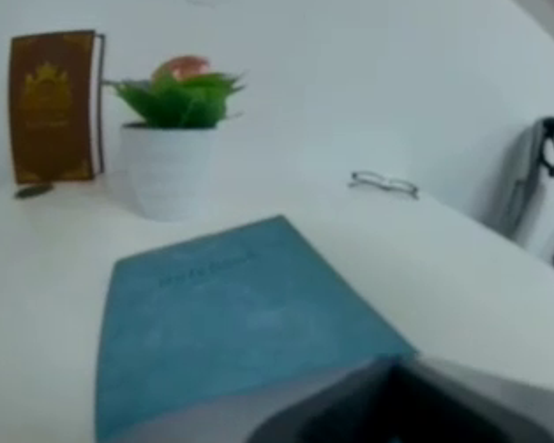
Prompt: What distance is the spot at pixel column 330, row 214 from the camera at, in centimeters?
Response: 37.5 centimeters

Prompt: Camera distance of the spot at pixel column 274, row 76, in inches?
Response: 17.7 inches

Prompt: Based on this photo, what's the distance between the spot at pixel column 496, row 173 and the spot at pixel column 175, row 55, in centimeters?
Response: 85.2 centimeters

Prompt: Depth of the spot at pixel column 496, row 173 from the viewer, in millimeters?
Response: 607 millimeters

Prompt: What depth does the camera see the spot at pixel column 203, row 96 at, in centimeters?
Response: 26.6 centimeters

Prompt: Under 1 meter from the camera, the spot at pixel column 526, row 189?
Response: yes

